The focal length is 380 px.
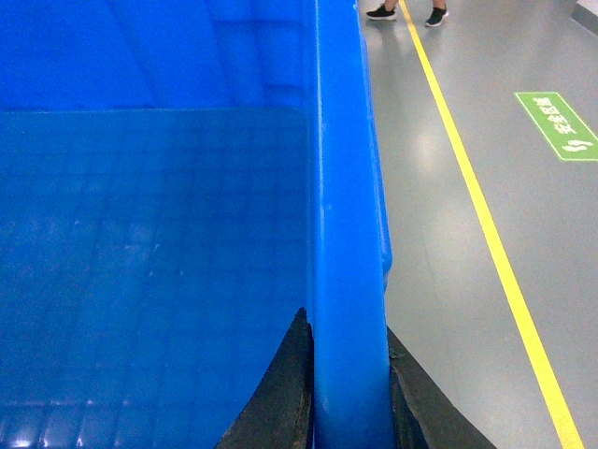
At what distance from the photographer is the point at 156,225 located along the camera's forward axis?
275mm

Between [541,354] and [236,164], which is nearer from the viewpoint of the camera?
[236,164]

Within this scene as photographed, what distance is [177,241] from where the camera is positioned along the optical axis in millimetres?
265

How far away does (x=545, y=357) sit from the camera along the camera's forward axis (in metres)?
1.193

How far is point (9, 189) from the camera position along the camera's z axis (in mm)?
287

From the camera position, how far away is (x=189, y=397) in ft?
0.717

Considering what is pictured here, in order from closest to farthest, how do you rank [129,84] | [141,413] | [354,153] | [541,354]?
[354,153]
[141,413]
[129,84]
[541,354]

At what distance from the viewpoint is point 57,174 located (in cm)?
29.8

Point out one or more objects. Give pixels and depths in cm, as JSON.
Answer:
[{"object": "green floor sign", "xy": [558, 123], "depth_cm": 191.5}]

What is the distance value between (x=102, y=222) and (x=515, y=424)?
1235mm

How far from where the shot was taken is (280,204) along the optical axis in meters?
0.273

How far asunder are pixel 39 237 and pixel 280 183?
0.181 m

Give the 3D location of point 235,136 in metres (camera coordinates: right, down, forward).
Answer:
(-0.058, -0.079, 0.305)

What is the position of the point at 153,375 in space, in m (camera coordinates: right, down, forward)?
(-0.093, 0.086, 0.225)

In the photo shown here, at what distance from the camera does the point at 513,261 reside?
4.586ft

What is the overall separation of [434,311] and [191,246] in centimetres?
115.5

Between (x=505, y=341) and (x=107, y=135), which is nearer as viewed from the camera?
(x=107, y=135)

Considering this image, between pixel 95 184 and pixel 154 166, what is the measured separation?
0.156ft
